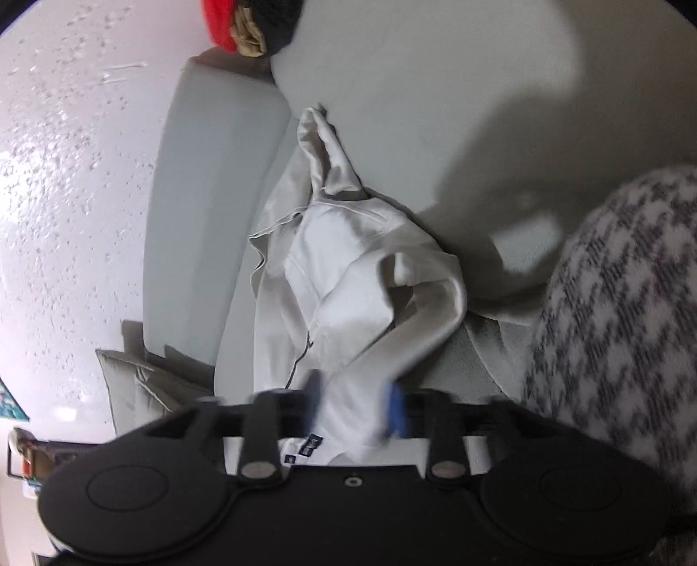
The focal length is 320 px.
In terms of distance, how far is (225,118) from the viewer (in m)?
0.532

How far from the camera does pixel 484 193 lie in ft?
0.479

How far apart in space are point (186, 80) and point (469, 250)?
66.0 cm

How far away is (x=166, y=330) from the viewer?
35.48 inches

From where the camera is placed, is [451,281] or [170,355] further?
[170,355]

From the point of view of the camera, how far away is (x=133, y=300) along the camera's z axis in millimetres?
931

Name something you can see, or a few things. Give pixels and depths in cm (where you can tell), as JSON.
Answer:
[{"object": "small dark label", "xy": [312, 443]}, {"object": "pale pillow", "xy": [140, 383], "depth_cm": 84.9}, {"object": "fuzzy houndstooth-patterned fabric", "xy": [618, 304]}, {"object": "hoodie", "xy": [362, 270]}]

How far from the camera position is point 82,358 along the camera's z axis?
99.6cm

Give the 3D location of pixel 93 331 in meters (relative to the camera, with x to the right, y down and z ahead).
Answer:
(-1.009, 0.112, 0.939)

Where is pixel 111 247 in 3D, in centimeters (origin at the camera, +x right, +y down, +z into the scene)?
(-73.9, -16.4, 76.5)

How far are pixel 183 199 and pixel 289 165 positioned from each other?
1.132 ft

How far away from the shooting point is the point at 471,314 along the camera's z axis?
0.178m

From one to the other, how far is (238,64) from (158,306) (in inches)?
27.52

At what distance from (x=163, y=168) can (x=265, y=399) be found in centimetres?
72.4

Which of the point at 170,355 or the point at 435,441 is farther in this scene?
the point at 170,355

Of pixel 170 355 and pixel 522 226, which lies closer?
pixel 522 226

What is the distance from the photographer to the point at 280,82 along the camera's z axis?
470 millimetres

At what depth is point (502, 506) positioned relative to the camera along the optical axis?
4.4 cm
